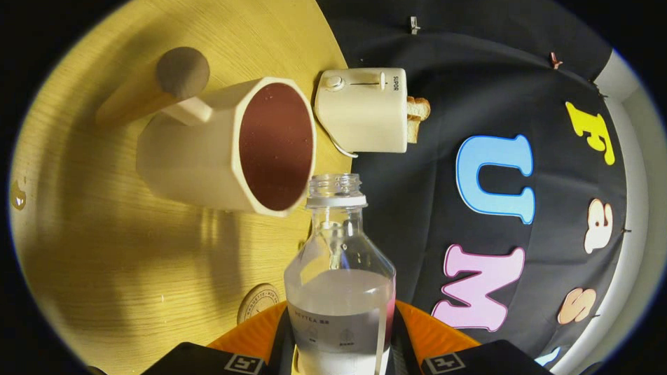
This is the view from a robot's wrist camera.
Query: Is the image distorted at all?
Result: Yes, strong fisheye curvature
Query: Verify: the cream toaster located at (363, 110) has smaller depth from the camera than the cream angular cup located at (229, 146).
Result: No.
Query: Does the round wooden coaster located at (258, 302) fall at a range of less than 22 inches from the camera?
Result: Yes.
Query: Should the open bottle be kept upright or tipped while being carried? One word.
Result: Upright
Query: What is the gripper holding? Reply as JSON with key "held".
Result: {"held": "clear bottle"}
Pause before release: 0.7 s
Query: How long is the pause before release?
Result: 0.7 s
